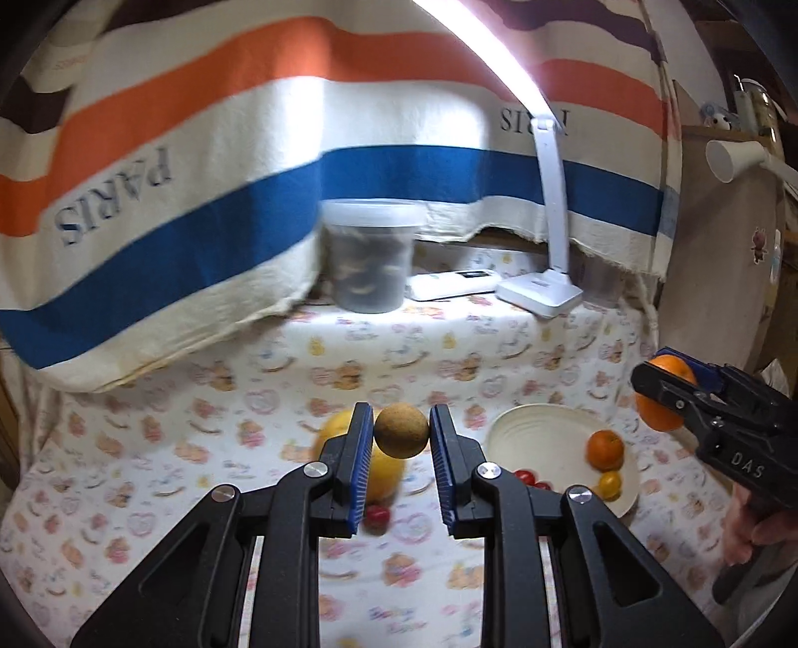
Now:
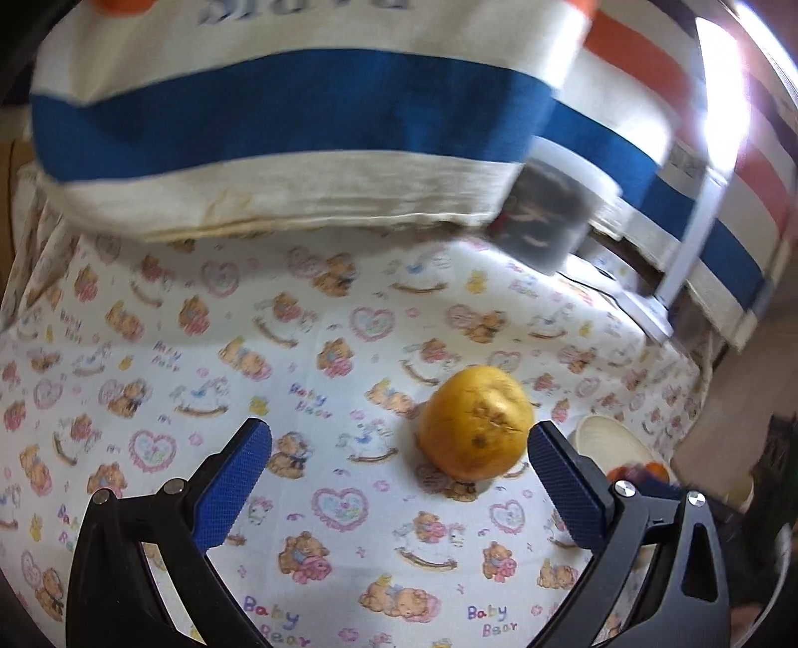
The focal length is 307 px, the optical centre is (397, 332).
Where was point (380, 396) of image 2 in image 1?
[290, 453]
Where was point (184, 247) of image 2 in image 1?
[127, 384]
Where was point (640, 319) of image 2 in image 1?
[522, 303]
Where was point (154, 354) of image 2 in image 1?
[134, 463]
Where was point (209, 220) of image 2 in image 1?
[124, 372]
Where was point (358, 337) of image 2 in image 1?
[258, 414]
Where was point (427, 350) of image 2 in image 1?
[313, 408]
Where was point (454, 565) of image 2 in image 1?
[355, 575]
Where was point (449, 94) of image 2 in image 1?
[216, 232]
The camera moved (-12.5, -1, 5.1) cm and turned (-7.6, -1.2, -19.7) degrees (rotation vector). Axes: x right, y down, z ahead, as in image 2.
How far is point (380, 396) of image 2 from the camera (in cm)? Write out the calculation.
Same point in image 1: (290, 453)
Lens distortion: too large to triangulate
Estimated depth ≈ 26.2 cm
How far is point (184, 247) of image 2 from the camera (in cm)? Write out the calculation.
Same point in image 1: (127, 384)
Lens distortion: too large to triangulate
Estimated depth ≈ 19.5 cm
